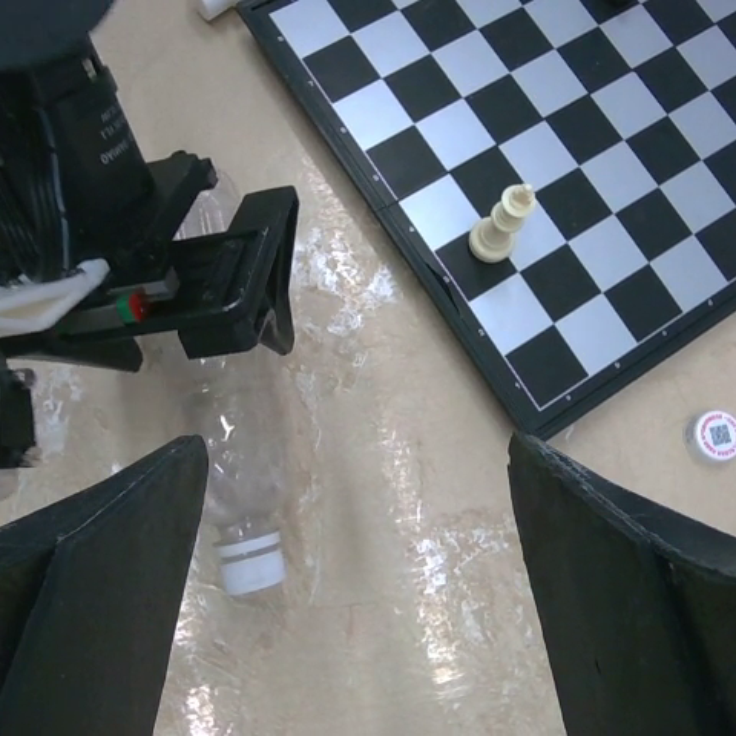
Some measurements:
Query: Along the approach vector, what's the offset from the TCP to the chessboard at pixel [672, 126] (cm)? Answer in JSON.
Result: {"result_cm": 27.4}
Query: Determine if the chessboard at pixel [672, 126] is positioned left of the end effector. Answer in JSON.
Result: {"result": false}
